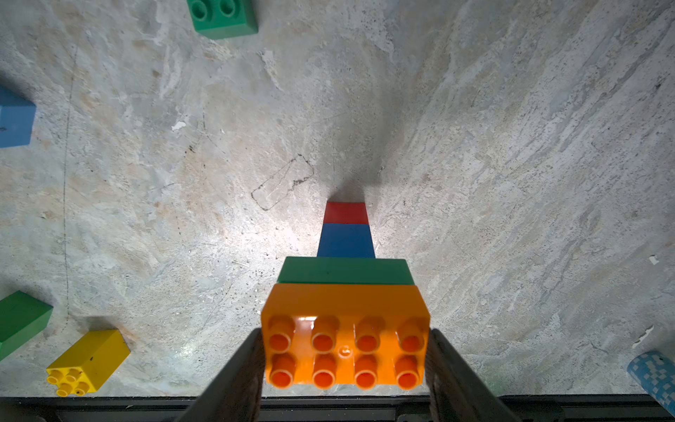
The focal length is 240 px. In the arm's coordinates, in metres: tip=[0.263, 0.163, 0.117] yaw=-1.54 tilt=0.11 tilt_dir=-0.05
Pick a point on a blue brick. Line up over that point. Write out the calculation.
Blue brick: at (345, 241)
Going straight down, the gripper lands at: (345, 343)
Gap right in the image ≈ 0.000 m
Gap up in the image ≈ 0.009 m
Image right, in the arm's axes = (cos(yaw), sin(yaw)) = (cos(-1.54), sin(-1.54)) = (0.031, -1.000)
Image up, in the arm's axes = (-sin(yaw), cos(yaw)) = (1.000, 0.031)
Move = gap right * image right + gap up * image up = 0.000 * (0.031, -1.000) + 0.009 * (1.000, 0.031) = (0.009, 0.000) m
Goal = tip + move = (0.263, 0.163) + (0.009, 0.000) = (0.272, 0.163) m
Length of the move = sqrt(0.009^2 + 0.000^2) = 0.009 m
Lined up to begin with (within 0.02 m)? 0.009 < 0.02, so yes
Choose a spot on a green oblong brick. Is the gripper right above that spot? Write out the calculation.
Green oblong brick: at (313, 270)
Going straight down, the gripper lands at: (345, 343)
Gap right in the image ≈ -0.014 m
Gap up in the image ≈ 0.017 m
Image right, in the arm's axes = (cos(yaw), sin(yaw)) = (cos(-1.54), sin(-1.54)) = (0.031, -1.000)
Image up, in the arm's axes = (-sin(yaw), cos(yaw)) = (1.000, 0.031)
Move = gap right * image right + gap up * image up = -0.014 * (0.031, -1.000) + 0.017 * (1.000, 0.031) = (0.017, 0.015) m
Goal = tip + move = (0.263, 0.163) + (0.017, 0.015) = (0.280, 0.178) m
Length of the move = sqrt(0.017^2 + 0.015^2) = 0.023 m
Lined up (within 0.02 m)? 0.023 >= 0.02, so no
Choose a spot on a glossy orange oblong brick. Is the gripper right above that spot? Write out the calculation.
Glossy orange oblong brick: at (354, 330)
Going straight down, the gripper lands at: (345, 343)
Gap right in the image ≈ 0.003 m
Gap up in the image ≈ 0.010 m
Image right, in the arm's axes = (cos(yaw), sin(yaw)) = (cos(-1.54), sin(-1.54)) = (0.031, -1.000)
Image up, in the arm's axes = (-sin(yaw), cos(yaw)) = (1.000, 0.031)
Move = gap right * image right + gap up * image up = 0.003 * (0.031, -1.000) + 0.010 * (1.000, 0.031) = (0.010, -0.003) m
Goal = tip + move = (0.263, 0.163) + (0.010, -0.003) = (0.273, 0.160) m
Length of the move = sqrt(0.010^2 + (-0.003)^2) = 0.010 m
Lined up (within 0.02 m)? 0.010 < 0.02, so yes
